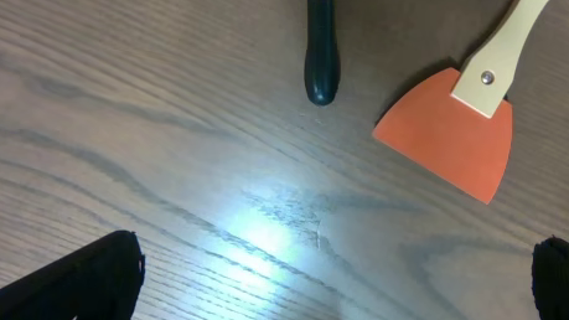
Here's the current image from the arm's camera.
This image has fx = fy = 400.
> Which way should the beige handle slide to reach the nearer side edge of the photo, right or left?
right
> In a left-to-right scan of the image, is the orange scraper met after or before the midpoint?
after
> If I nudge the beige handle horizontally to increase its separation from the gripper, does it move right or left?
right
